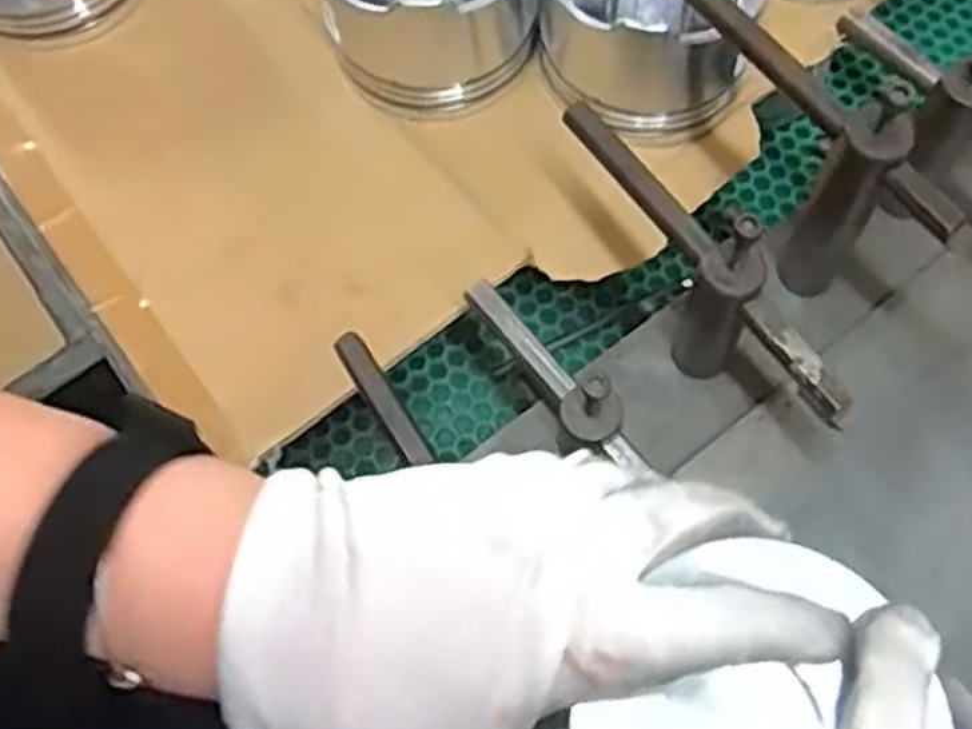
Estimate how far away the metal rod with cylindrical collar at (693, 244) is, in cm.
38.8
